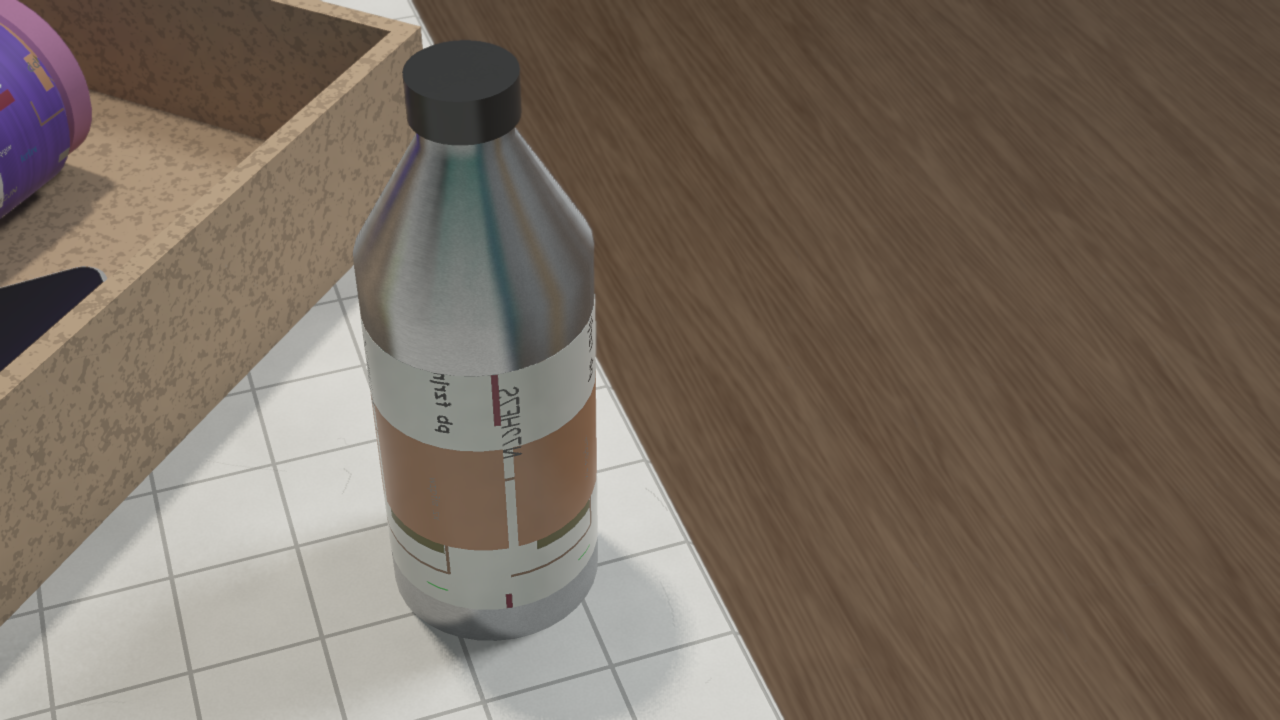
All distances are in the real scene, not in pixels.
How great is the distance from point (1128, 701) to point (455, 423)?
1.265 meters

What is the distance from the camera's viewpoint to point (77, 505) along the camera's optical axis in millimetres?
546

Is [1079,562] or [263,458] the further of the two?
[1079,562]

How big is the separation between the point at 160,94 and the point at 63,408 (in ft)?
0.839

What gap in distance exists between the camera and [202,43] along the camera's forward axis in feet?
2.329

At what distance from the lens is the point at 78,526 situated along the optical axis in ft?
1.804

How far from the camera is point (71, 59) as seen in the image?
66.8 centimetres

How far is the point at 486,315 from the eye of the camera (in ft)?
1.442

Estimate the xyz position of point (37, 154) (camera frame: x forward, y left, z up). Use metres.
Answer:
(0.656, 0.237, 0.081)

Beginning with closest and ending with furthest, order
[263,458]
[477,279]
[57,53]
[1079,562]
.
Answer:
1. [477,279]
2. [263,458]
3. [57,53]
4. [1079,562]

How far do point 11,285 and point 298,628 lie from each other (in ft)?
0.678

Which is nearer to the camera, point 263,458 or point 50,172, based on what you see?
point 263,458

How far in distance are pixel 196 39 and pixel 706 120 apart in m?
1.653

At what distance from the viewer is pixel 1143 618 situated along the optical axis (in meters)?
1.656

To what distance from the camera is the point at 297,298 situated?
2.086 ft

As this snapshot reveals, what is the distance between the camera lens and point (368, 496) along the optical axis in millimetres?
572

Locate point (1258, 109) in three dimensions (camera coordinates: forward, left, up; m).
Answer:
(2.359, -0.873, 0.353)

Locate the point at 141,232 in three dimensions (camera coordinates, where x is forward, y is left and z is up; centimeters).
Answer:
(67.9, 20.2, 5.2)

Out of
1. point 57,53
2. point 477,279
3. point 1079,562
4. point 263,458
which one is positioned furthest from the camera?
point 1079,562

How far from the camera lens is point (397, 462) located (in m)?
0.487

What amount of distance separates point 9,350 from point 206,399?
0.256 feet

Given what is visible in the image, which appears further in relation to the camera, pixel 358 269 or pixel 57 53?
pixel 57 53

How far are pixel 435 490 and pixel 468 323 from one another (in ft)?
0.218
